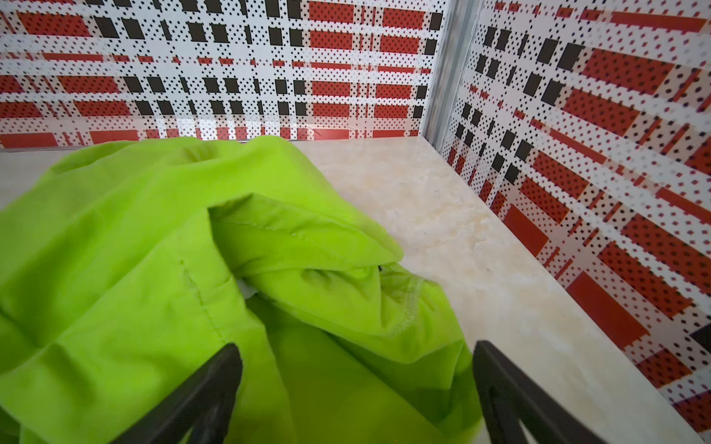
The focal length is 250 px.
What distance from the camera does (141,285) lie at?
4.15 inches

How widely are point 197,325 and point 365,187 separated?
265 mm

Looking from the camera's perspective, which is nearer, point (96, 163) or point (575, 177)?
point (96, 163)

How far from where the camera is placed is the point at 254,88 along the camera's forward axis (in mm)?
419

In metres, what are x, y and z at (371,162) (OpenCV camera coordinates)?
(0.026, -0.088, 0.389)

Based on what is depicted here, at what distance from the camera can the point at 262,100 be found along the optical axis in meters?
0.434

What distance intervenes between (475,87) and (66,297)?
19.34 inches

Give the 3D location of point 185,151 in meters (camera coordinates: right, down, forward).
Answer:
(-0.097, -0.038, 0.143)

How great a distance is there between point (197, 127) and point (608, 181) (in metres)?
0.572

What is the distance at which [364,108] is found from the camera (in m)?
0.465

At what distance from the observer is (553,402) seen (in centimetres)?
6.8

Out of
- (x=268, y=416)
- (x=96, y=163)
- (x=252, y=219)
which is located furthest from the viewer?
(x=96, y=163)

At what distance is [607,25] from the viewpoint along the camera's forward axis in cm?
22.6

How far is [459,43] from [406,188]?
0.824ft

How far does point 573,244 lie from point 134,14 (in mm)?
617

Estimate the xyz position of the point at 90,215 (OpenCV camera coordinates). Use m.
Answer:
(-0.130, -0.003, 0.124)

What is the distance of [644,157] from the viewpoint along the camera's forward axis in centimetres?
21.2

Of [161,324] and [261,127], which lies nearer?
[161,324]

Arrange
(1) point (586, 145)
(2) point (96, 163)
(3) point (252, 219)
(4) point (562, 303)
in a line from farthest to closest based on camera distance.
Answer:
(1) point (586, 145)
(4) point (562, 303)
(2) point (96, 163)
(3) point (252, 219)

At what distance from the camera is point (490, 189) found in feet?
1.282

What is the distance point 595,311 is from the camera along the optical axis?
26.3cm

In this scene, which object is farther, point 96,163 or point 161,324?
point 96,163
